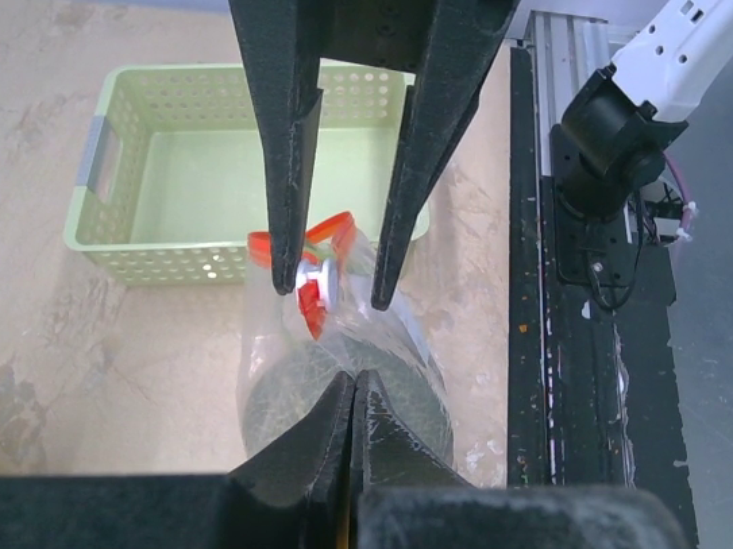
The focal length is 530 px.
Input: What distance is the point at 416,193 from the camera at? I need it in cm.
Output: 13.1 cm
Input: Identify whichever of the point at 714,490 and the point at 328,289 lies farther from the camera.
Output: the point at 714,490
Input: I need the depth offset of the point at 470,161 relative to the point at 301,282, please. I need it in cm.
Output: 42.9 cm
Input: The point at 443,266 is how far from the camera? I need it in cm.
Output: 50.9 cm
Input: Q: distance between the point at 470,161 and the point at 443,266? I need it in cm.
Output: 13.8 cm
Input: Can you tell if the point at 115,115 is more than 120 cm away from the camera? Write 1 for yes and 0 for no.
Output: 0
